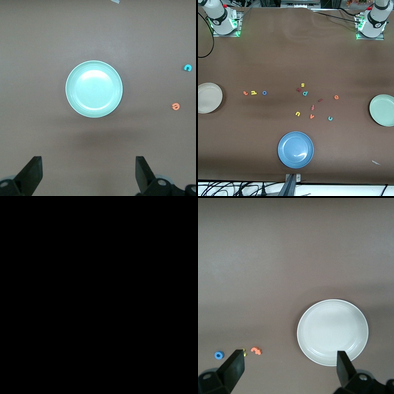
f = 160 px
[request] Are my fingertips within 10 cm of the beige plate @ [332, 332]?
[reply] No.
